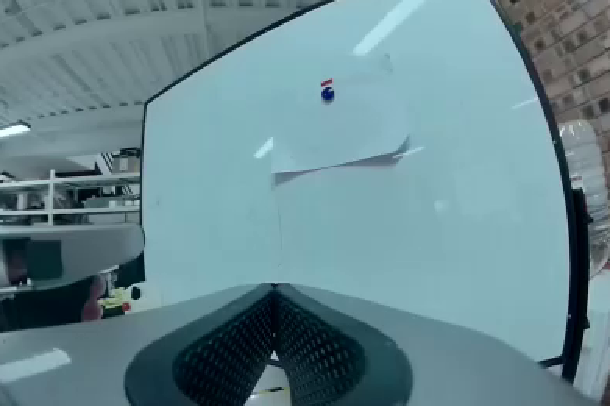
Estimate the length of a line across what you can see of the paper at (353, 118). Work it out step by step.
True span ≈ 27.8 cm
Endpoints: (275, 132), (406, 110)
Span in pixels = √((406 - 275)² + (132 - 110)²) = 133 px
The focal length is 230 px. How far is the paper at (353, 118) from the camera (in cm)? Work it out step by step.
Depth = focal length × true span / span in pixels = 230 × 27.8 / 133 = 48.1 cm
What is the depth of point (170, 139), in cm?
72.7
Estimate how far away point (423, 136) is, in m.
0.384
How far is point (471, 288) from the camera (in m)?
0.306
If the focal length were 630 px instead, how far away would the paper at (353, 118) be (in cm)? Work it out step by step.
Depth = focal length × true span / span in pixels = 630 × 27.8 / 133 = 131.7 cm
